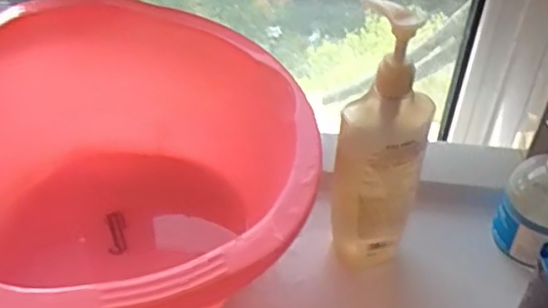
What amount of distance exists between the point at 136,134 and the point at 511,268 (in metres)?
0.417

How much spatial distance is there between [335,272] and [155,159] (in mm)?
230

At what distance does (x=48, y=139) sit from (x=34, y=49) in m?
0.097

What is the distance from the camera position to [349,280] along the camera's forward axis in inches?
26.54

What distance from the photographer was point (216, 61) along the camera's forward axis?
0.682 m

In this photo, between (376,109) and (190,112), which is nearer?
(376,109)

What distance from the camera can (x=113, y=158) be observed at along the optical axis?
2.347ft

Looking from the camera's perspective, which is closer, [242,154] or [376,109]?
[376,109]

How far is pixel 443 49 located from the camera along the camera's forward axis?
1.236 m

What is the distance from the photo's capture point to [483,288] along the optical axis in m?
0.652

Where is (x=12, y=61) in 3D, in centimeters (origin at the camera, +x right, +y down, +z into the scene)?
(-25.9, -9.2, 64.1)

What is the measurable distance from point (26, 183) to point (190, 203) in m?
0.173

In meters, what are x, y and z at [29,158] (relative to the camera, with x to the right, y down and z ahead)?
(-0.257, 0.004, 0.685)

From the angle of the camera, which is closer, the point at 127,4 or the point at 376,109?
the point at 376,109

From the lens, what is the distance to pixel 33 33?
64.8cm

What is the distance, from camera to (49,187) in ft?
2.290

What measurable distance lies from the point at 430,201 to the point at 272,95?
0.690 feet

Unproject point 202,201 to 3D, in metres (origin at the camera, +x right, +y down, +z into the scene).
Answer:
(-0.079, 0.052, 0.719)

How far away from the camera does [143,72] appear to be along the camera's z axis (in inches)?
27.28

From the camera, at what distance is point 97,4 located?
2.167ft

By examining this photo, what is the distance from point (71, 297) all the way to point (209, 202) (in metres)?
0.303
